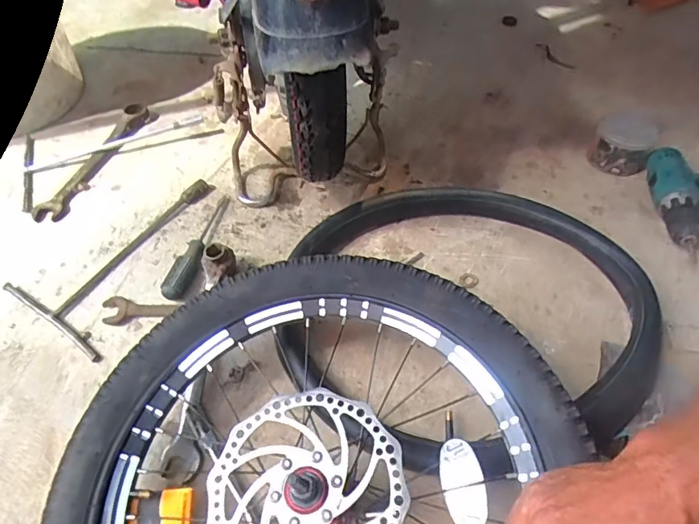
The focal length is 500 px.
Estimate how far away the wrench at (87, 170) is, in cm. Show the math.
Edges: (146, 106), (37, 222)
Real size parallel to the image plane ~ 25.8 cm
Size in pixels = sqrt((146 - 37)**2 + (222 - 106)**2) = 159 px
Depth = focal length * real size / size in pixels = 500 * 25.8 / 159 = 81.1 cm
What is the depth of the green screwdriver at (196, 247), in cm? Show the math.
Edges: (227, 196), (168, 299)
Real size parallel to the image plane ~ 16.3 cm
Size in pixels = sqrt((227 - 168)**2 + (299 - 196)**2) = 119 px
Depth = focal length * real size / size in pixels = 500 * 16.3 / 119 = 68.5 cm
